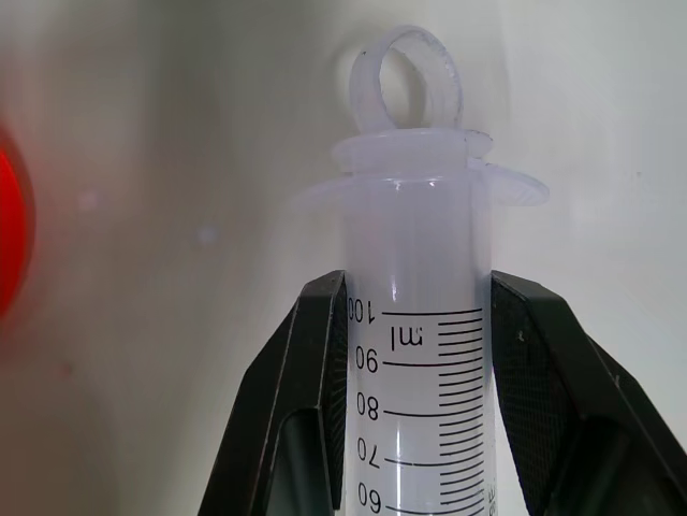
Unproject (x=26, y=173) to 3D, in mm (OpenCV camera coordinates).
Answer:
(-89, -24, 120)

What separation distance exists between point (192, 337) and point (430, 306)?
70mm

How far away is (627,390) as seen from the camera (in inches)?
2.38

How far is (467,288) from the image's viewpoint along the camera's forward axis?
8.7 cm

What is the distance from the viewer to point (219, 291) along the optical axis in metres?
0.120

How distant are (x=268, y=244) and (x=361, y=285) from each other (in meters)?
0.039

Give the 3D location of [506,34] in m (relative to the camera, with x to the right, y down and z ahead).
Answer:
(0.049, -0.065, 0.122)

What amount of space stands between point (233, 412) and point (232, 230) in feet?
0.223

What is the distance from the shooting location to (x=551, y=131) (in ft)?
0.402

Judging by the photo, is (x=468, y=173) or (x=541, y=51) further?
(x=541, y=51)

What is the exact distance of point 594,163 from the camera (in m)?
0.124

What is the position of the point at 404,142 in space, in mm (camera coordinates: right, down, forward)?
(13, -23, 85)

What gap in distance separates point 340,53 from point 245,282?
69 millimetres

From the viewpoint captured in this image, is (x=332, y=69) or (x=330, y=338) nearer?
(x=330, y=338)

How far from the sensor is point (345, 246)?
9.4 cm

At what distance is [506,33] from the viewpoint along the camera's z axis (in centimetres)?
12.2

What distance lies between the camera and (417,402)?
86mm

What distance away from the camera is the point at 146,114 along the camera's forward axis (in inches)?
4.77

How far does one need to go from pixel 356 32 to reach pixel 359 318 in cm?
8.1

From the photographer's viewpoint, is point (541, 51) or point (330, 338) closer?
point (330, 338)
